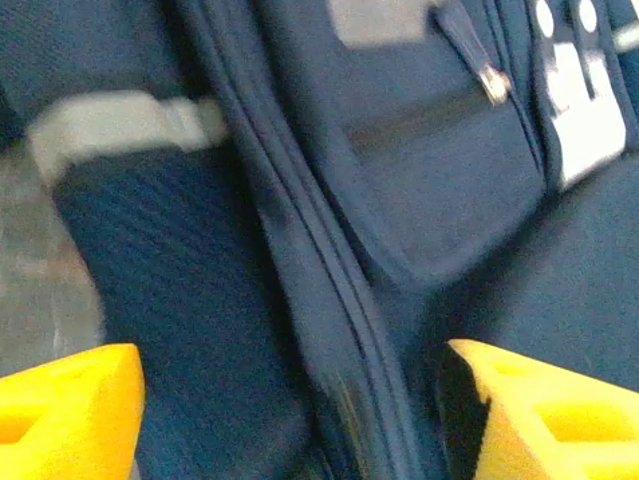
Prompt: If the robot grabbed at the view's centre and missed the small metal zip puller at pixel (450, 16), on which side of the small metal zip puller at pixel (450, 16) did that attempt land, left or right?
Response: left

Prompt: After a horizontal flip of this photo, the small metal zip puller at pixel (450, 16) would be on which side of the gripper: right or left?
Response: left

